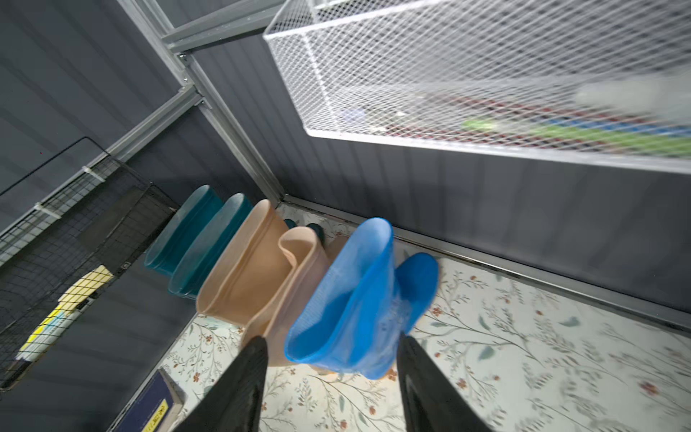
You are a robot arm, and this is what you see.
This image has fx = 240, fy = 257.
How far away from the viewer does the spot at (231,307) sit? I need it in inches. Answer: 12.8in
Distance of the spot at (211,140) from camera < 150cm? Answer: yes
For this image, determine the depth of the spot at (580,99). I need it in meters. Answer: 0.172m
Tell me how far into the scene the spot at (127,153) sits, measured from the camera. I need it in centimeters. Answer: 49.5cm
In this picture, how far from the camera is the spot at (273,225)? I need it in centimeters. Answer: 37.6cm
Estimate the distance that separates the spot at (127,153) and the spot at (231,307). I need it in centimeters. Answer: 40.3cm
